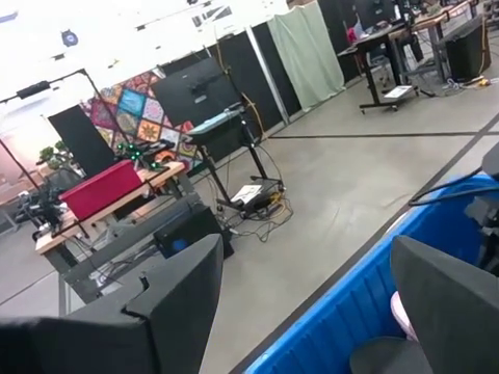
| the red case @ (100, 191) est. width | 0.8 ft. |
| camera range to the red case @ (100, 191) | 8.3 ft. |
